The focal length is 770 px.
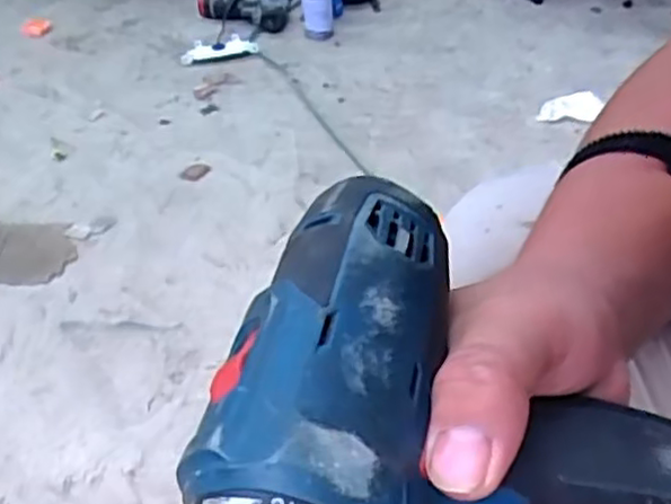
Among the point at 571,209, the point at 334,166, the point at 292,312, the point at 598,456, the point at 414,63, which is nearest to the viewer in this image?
the point at 292,312

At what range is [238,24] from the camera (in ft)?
4.823

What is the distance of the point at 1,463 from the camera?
2.944 feet

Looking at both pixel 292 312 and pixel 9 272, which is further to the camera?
pixel 9 272

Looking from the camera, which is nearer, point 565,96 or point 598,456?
point 598,456

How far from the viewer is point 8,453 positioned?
2.979ft

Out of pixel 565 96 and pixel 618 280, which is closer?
pixel 618 280

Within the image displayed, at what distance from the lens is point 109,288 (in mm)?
1084

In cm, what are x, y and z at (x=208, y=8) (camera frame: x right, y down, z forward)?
(-25.0, -47.7, 150.3)

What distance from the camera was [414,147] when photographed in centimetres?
129.6

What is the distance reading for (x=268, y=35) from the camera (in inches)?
57.67

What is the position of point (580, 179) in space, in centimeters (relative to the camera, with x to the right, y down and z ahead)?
(10.7, -3.2, 33.5)

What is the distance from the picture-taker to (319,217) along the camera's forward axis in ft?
0.766

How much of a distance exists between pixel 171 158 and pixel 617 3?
1038mm

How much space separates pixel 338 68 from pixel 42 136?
548 millimetres

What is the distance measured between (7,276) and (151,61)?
0.525 meters

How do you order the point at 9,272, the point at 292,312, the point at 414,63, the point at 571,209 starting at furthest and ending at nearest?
the point at 414,63, the point at 9,272, the point at 571,209, the point at 292,312

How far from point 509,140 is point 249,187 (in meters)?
0.458

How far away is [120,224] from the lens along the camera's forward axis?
116.7cm

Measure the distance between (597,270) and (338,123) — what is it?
43.19 inches

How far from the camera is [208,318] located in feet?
3.506

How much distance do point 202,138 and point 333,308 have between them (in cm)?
114.3

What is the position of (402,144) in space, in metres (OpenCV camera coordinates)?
(0.113, -0.182, 1.300)
